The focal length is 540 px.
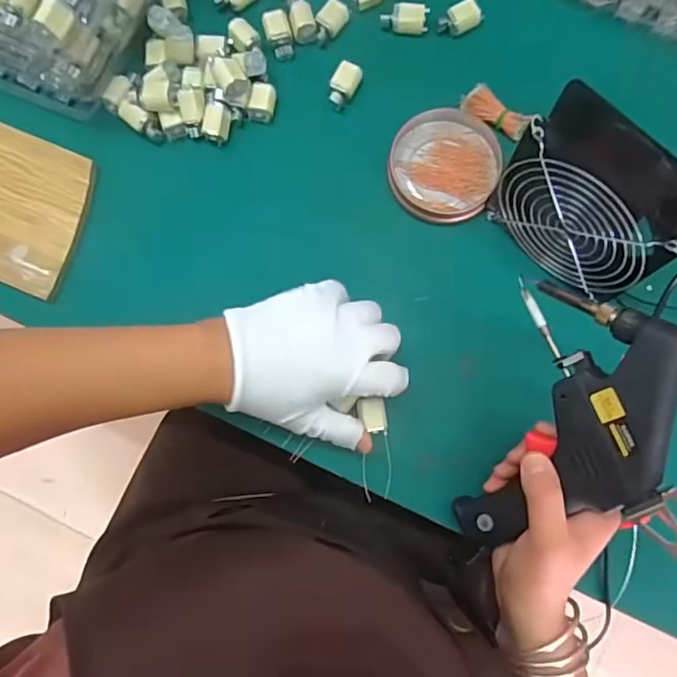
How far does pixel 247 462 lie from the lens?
533 mm

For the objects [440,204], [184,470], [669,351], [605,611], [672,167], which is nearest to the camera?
[669,351]

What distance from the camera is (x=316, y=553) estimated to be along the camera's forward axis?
321mm

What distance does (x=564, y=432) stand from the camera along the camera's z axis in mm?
329

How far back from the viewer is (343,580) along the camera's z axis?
0.301 meters

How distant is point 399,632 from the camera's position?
0.282 metres

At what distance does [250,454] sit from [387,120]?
33.0 centimetres

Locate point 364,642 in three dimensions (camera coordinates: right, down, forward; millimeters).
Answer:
(14, 161, 273)

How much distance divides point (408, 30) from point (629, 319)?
313 mm

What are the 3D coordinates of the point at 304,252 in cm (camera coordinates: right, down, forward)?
(-2.8, -7.0, 46.6)

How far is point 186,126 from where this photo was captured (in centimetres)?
46.3

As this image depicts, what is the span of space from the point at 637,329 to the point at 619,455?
7.3cm

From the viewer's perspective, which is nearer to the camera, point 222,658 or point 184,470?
point 222,658

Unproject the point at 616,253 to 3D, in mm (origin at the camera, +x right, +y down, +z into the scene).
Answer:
(184, -55, 362)

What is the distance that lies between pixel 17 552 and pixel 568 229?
116.8 centimetres

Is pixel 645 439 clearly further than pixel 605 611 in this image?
No

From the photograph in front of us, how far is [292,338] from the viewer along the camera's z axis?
36.1cm

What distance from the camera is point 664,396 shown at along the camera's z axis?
295mm

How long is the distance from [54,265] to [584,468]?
1.359 feet

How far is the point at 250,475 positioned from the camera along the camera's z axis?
0.522 m

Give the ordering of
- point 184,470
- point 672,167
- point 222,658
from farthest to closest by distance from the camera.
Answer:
point 184,470 > point 672,167 > point 222,658

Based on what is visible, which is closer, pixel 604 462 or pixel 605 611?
pixel 604 462

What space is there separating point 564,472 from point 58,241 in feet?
1.353
